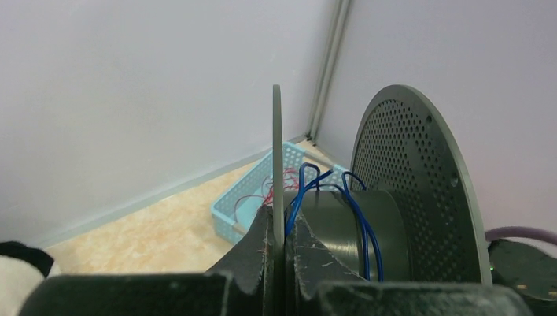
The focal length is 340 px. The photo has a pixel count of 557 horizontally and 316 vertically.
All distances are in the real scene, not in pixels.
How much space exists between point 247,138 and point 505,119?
58.0 cm

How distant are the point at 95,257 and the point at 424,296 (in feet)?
2.396

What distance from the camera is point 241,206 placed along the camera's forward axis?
776mm

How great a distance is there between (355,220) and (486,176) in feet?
2.223

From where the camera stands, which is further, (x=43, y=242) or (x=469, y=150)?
(x=469, y=150)

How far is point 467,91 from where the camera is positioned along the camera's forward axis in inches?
26.85

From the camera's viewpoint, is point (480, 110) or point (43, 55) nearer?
point (43, 55)

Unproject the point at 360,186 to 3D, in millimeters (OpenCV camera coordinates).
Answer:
(51, 18, 212)

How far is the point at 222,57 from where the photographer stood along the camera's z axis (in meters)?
0.709

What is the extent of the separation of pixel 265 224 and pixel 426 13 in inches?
28.56

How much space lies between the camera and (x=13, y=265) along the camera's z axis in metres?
0.475

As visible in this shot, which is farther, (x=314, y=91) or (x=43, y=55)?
(x=314, y=91)

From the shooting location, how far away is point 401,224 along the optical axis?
15.4 cm

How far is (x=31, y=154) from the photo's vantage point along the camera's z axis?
570 mm

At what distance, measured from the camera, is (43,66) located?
0.512 meters

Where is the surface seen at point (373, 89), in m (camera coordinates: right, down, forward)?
(0.237, -0.171, 0.855)

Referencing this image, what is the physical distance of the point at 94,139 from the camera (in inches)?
24.73
